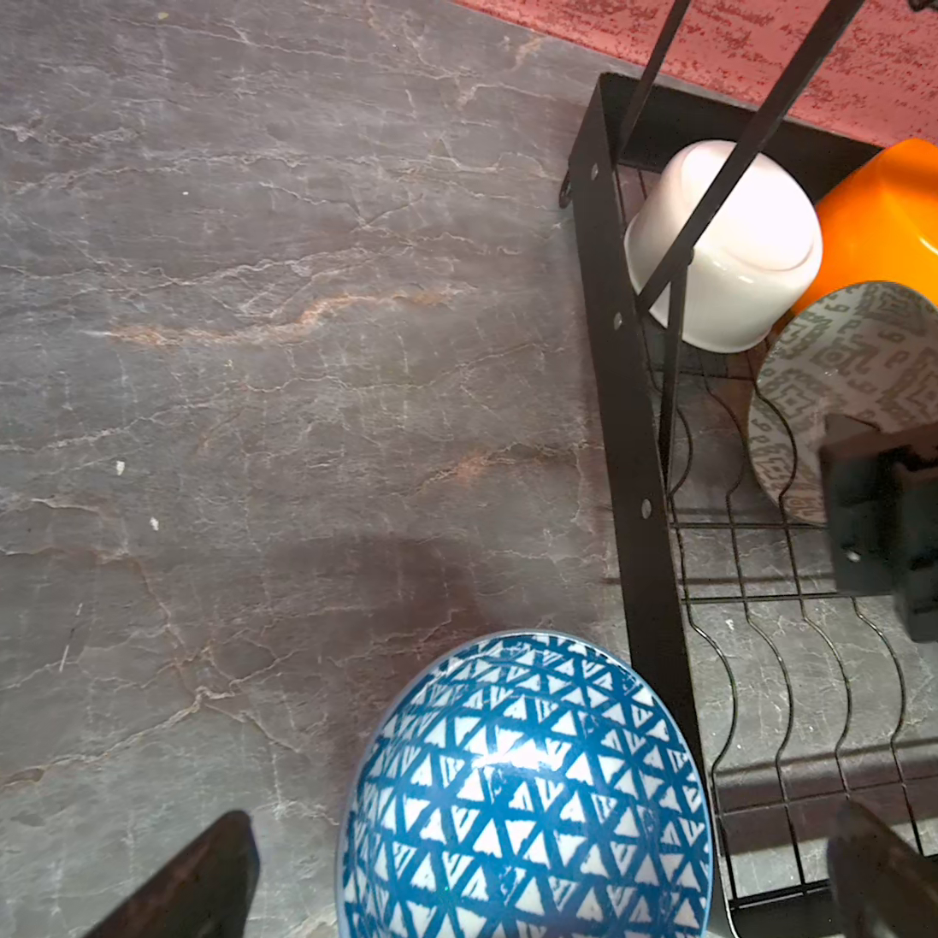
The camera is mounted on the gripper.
Operator: Distance check: which is closer to the gripper's fingertips, the dish rack at (819, 710) or the blue-patterned bowl at (523, 846)? Format: JSON
Robot: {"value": "blue-patterned bowl"}
Operator: The white bowl at (757, 258): which way does the blue-patterned bowl at (523, 846) have to move to get there, right or left? Format: JSON
Robot: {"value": "right"}
Operator: would the blue-patterned bowl at (523, 846) travel farther from the camera or closer to it on its way to the grey-patterned bowl at (859, 357)? Format: JSON
Robot: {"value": "farther"}
